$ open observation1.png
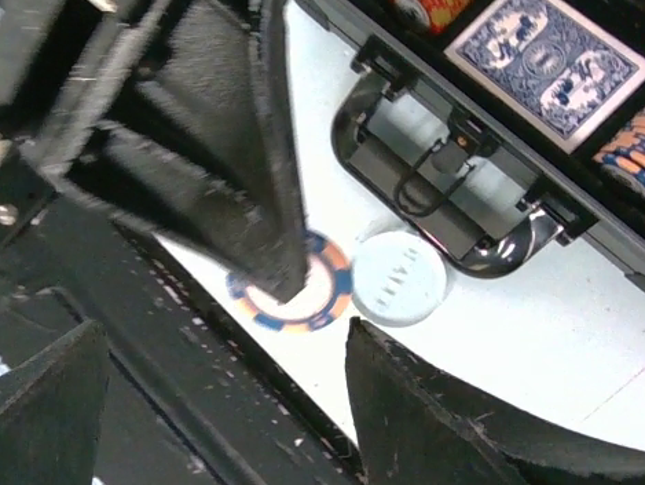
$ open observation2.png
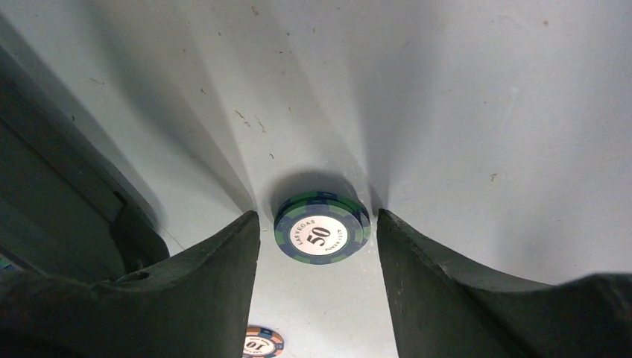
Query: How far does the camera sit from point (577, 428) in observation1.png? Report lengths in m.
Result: 0.350 meters
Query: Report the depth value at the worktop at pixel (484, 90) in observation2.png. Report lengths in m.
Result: 0.113 meters
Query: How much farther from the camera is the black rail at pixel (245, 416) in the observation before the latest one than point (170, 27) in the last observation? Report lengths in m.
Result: 0.256 meters
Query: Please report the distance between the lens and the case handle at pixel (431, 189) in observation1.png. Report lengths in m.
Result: 0.355 meters
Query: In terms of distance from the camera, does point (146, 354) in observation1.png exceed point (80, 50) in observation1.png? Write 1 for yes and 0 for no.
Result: 1
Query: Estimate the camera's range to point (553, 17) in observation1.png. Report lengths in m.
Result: 0.362 meters
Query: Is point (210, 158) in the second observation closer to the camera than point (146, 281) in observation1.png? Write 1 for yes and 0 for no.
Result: 1
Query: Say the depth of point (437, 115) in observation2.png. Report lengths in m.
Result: 0.119 meters
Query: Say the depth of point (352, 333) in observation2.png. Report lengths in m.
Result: 0.217 meters
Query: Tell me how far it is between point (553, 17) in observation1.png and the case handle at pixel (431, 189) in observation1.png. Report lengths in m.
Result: 0.118 meters
